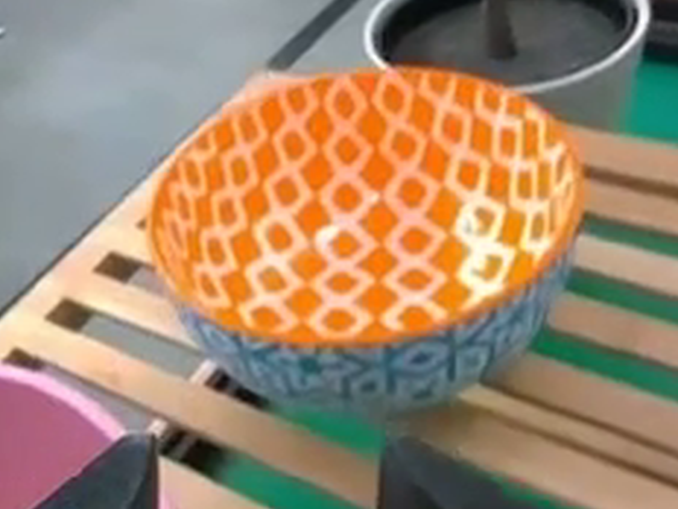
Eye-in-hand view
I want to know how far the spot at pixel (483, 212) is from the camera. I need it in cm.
30.2 cm
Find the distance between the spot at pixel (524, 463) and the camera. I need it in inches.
10.3 in
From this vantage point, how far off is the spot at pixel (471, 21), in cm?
51.8 cm
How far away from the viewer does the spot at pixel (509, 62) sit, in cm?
49.0 cm
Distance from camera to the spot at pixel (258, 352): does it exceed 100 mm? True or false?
true
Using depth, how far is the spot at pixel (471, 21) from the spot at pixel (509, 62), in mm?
42 mm
